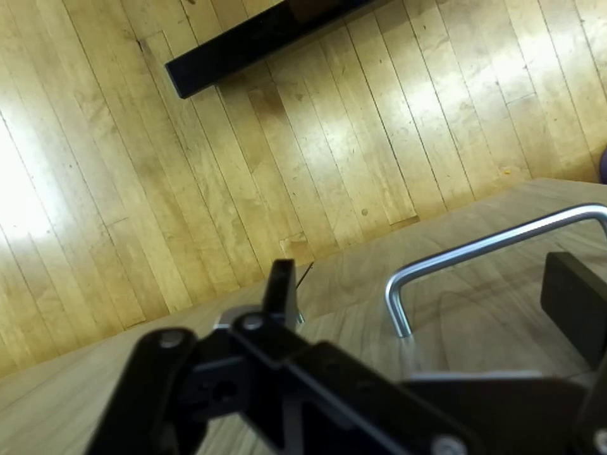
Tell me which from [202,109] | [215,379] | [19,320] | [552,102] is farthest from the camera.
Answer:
[19,320]

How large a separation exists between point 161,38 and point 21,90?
1.113ft

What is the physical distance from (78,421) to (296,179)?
0.593m

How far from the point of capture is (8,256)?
3.668 feet

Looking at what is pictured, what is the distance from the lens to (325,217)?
955mm

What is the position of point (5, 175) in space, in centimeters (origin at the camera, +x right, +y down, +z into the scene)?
(-66.8, -11.7, 109.0)

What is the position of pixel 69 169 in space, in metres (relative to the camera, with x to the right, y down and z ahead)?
(-0.512, -0.129, 1.056)

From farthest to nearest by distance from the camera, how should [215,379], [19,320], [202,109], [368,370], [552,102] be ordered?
1. [19,320]
2. [202,109]
3. [552,102]
4. [215,379]
5. [368,370]

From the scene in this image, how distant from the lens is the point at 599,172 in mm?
841

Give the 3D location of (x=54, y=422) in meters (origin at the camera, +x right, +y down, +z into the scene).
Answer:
(-0.274, 0.216, 0.531)

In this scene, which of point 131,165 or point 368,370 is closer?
point 368,370

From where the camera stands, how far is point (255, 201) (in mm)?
981

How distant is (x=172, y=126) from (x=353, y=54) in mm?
405

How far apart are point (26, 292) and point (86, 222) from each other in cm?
23.4

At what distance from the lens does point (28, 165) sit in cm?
107.5

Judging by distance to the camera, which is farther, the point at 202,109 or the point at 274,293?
the point at 202,109

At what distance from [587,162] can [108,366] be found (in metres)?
0.896

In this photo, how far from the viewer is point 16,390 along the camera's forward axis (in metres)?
0.850

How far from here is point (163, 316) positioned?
3.480 ft

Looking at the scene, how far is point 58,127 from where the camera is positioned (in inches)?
41.24

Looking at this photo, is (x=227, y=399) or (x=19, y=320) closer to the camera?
(x=227, y=399)

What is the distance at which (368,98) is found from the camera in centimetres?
91.4

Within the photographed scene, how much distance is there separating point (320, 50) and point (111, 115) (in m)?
0.469
